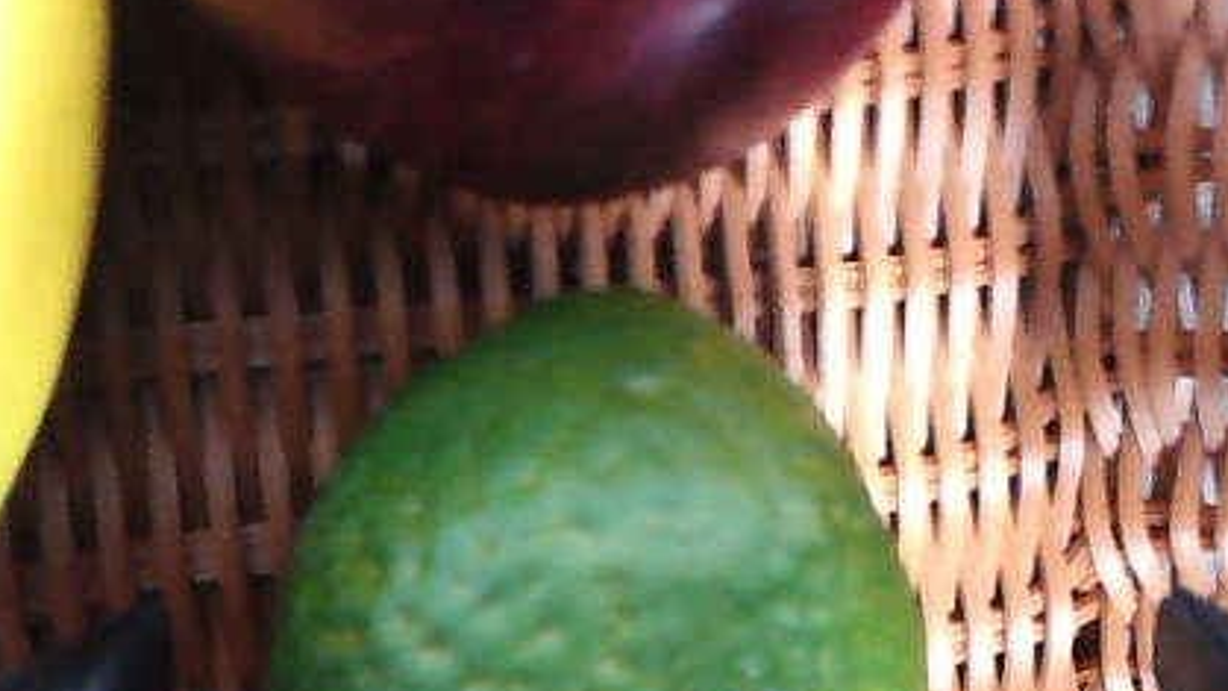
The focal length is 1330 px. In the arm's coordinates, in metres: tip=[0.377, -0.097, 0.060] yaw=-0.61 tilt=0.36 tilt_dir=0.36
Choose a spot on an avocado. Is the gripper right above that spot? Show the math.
Avocado: at (603, 680)
Where the gripper would land: (678, 633)
Error right in the picture: about -0.011 m
Error up in the picture: about 0.003 m
Picture right, in the arm's axes = (cos(yaw), sin(yaw)) = (cos(-0.61), sin(-0.61)) = (0.820, -0.573)
Picture up, in the arm's axes = (-sin(yaw), cos(yaw)) = (0.573, 0.820)
Move = error right * picture right + error up * picture up = -0.011 * (0.820, -0.573) + 0.003 * (0.573, 0.820) = (-0.007, 0.009) m
Goal = tip + move = (0.377, -0.097) + (-0.007, 0.009) = (0.370, -0.088) m
Length of the move = sqrt((-0.007)^2 + 0.009^2) = 0.011 m
Lined up (within 0.02 m)? 0.011 < 0.02, so yes
